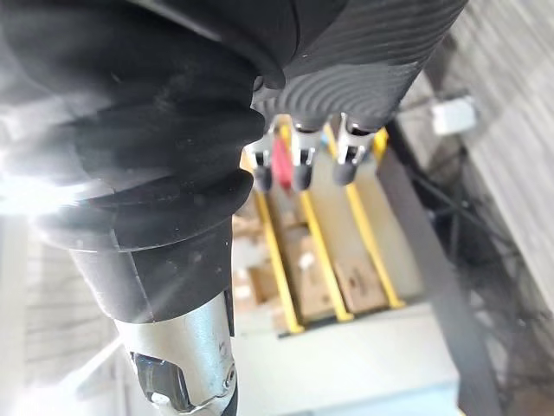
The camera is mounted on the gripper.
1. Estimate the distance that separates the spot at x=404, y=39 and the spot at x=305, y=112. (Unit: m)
Close to 0.049 metres.
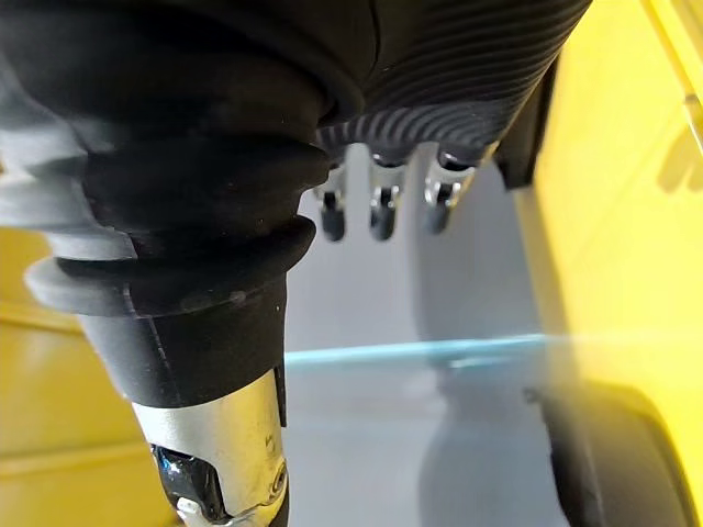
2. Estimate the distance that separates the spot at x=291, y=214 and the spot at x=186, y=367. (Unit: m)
Close to 0.039 metres.
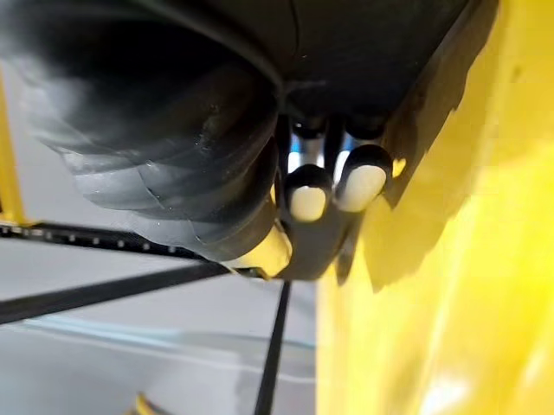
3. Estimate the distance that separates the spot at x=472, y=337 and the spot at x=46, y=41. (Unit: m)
Close to 0.181 metres.
